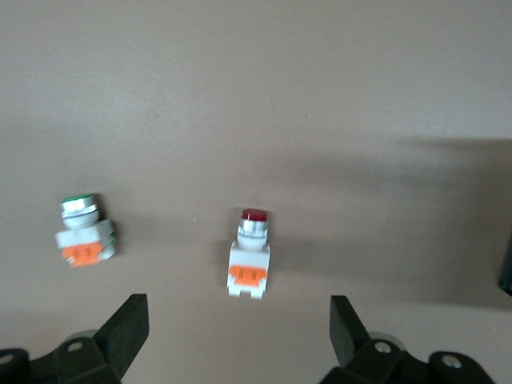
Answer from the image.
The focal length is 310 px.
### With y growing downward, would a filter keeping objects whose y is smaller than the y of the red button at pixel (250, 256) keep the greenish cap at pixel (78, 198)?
yes

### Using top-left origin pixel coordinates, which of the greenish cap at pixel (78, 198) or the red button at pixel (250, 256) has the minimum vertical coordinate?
the greenish cap

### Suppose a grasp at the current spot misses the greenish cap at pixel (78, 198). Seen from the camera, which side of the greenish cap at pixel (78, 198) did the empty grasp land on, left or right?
right

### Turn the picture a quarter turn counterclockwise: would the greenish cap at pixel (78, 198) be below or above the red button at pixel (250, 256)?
below

